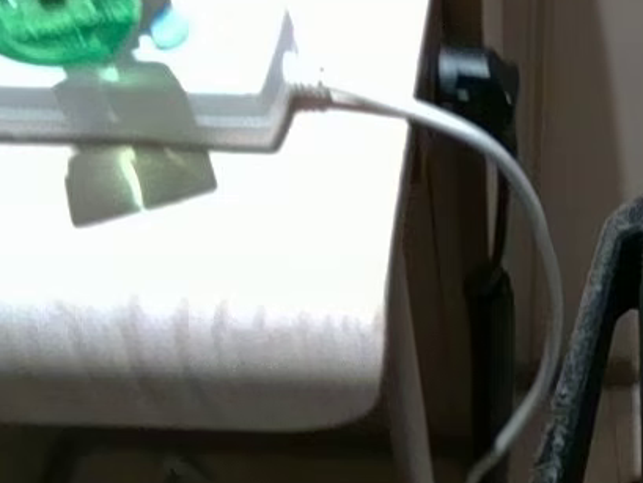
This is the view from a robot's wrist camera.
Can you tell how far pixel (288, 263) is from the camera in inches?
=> 13.2
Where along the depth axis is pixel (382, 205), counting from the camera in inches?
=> 13.6
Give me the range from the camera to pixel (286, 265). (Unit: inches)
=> 13.2
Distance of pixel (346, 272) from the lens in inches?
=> 13.0
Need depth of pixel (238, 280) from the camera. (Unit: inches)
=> 13.2
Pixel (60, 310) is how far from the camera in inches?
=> 13.6
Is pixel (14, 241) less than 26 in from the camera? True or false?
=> True
